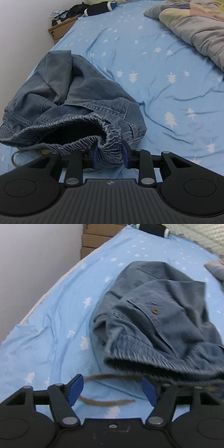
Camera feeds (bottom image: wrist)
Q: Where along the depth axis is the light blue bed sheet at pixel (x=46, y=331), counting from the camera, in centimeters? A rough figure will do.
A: 32 centimeters.
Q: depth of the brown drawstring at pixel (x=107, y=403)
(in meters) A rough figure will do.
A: 0.25 meters.
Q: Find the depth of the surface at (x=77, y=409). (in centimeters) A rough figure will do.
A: 24 centimeters.
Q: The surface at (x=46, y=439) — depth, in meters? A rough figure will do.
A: 0.04 meters.
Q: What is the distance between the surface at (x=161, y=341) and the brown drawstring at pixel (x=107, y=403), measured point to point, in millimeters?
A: 150 millimeters.
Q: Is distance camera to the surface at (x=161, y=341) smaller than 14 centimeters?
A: Nope.
